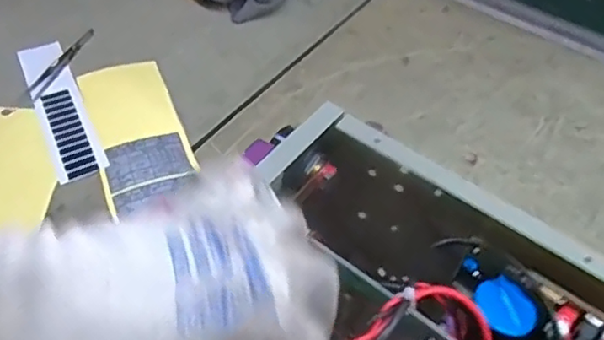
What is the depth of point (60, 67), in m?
0.638
